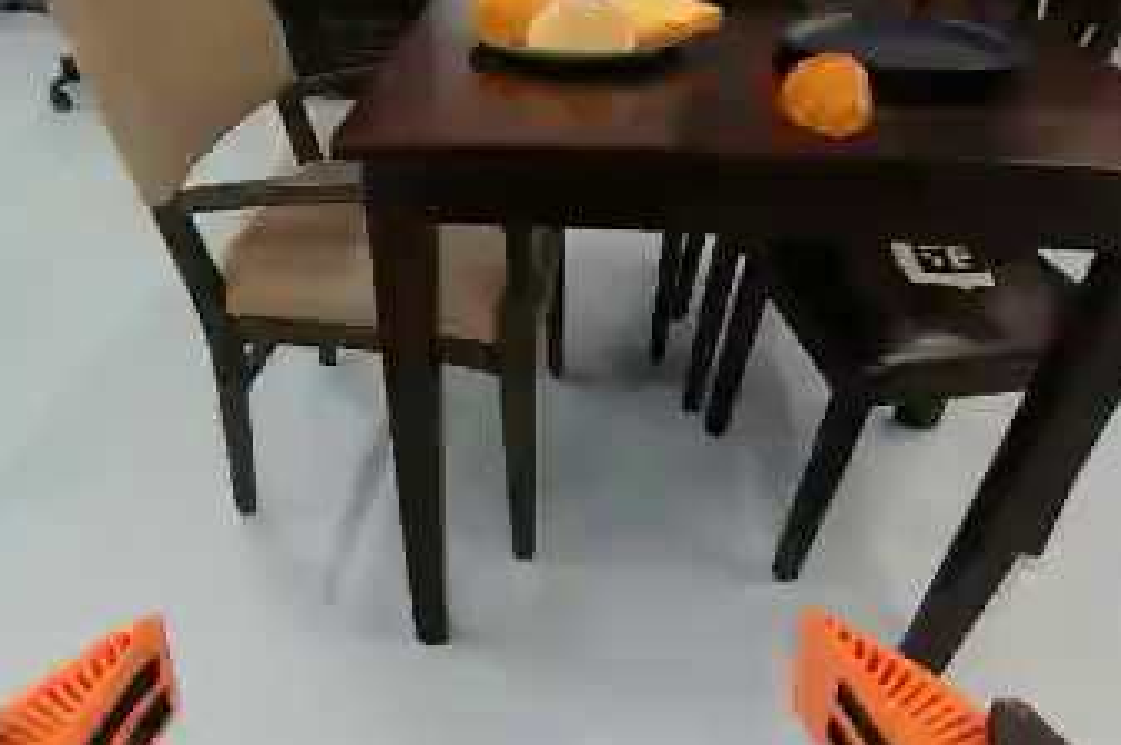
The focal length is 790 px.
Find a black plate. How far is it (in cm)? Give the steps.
Pixel: (923, 61)
Opposite edges: (780, 51), (1026, 65)
Size in pixels = √((1026 - 780)² + (65 - 51)²) = 246 px
True size ≈ 25.3 cm
Distance = focal length × true size / size in pixels = 790 × 25.3 / 246 = 81.2 cm
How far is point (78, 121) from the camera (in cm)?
288.4
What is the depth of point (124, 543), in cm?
131.7
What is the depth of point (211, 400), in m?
1.606
